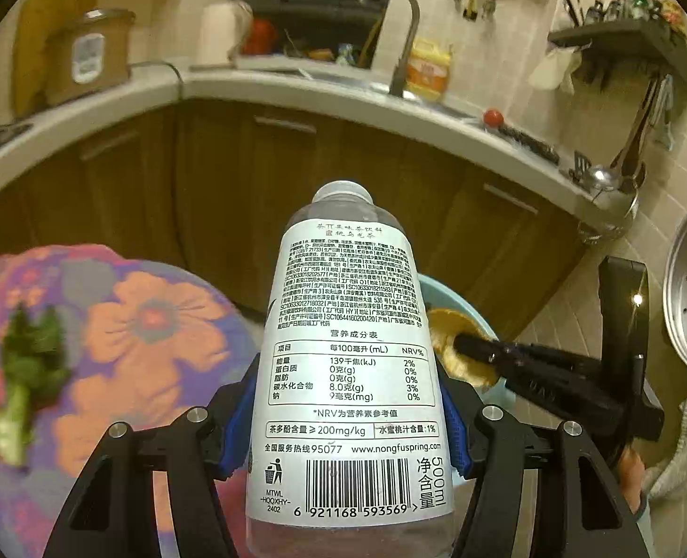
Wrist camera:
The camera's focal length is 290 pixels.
Input: So how far away from us is pixel (475, 97) in this picture?
Output: The picture puts pixel (475, 97) at a depth of 32.5 inches.
Input: So how far away from us is pixel (200, 102) in this picture?
Output: The picture puts pixel (200, 102) at a depth of 20.8 inches.
Input: So how far away from us is pixel (523, 144) in this picture?
Output: The picture puts pixel (523, 144) at a depth of 27.2 inches.
Input: So how far away from us is pixel (328, 467) in this picture?
Output: The picture puts pixel (328, 467) at a depth of 2.5 inches.
